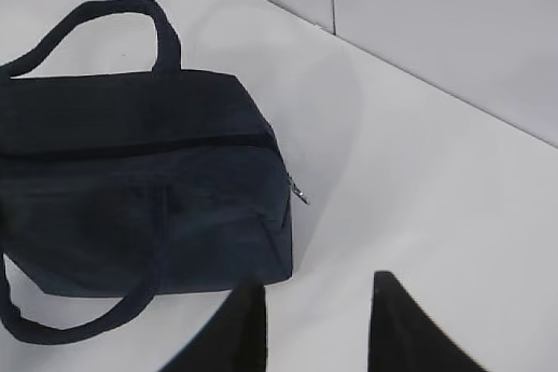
lateral correction for the bag at 137,186: 4.3 in to the left
forward distance from the jaw tips along the gripper's axis to the bag at 137,186: 8.6 in
